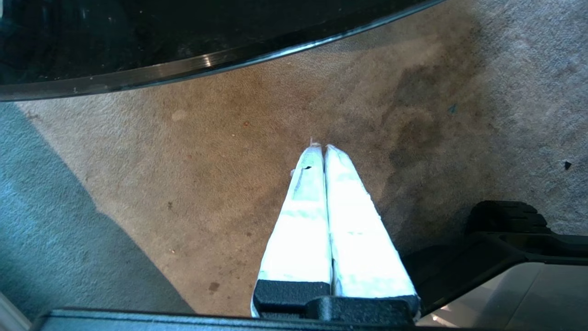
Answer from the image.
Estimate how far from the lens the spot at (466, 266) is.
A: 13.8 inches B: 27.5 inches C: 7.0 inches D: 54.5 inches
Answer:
A
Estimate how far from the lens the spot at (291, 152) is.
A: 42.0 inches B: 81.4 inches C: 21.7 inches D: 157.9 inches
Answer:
C
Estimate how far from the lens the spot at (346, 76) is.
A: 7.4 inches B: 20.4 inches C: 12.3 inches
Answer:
B
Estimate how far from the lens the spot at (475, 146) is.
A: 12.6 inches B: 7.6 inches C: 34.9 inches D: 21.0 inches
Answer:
D
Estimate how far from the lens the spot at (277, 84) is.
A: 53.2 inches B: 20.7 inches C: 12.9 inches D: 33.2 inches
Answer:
B
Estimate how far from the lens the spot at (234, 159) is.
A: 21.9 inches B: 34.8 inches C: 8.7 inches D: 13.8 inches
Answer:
A
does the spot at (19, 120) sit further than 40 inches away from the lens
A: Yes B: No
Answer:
B
